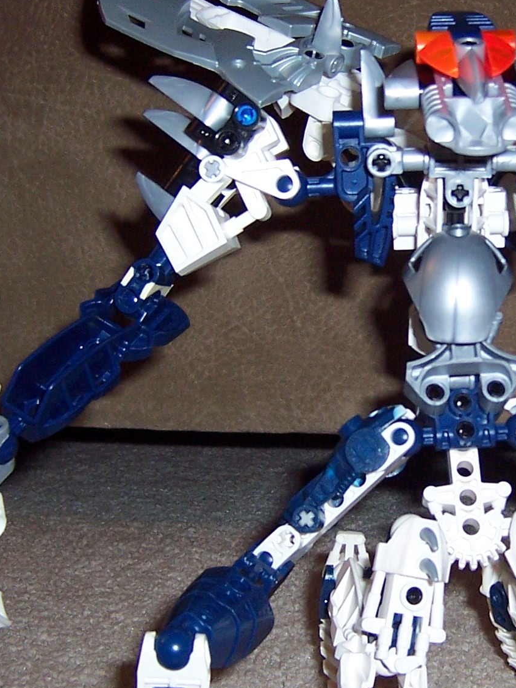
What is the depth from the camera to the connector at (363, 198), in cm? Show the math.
Edges: (360, 111), (363, 261)
Physical span parallel to the image plane ≈ 3.8 cm
Apparent span = sqrt((363 - 360)^2 + (261 - 111)^2) = 150 px
Focal length ≈ 1340 px
Distance = focal length * physical span / apparent span = 1340 * 3.8 / 150 = 33.9 cm
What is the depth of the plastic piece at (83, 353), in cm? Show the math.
Edges: (1, 414), (176, 274)
Physical span parallel to the image plane ≈ 5.6 cm
Apparent span = sqrt((176 - 1)^2 + (414 - 274)^2) = 224 px
Distance = focal length * physical span / apparent span = 1340 * 5.6 / 224 = 33.5 cm
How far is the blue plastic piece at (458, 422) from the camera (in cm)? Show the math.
Edges: (420, 426), (506, 426)
Physical span parallel to the image plane ≈ 2.3 cm
Apparent span = 506 - 420 = 86 px
Distance = focal length * physical span / apparent span = 1340 * 2.3 / 86 = 35.8 cm
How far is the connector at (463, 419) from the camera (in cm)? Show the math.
Edges: (420, 425), (505, 425)
Physical span parallel to the image plane ≈ 2.3 cm
Apparent span = 505 - 420 = 85 px
Distance = focal length * physical span / apparent span = 1340 * 2.3 / 85 = 36.3 cm
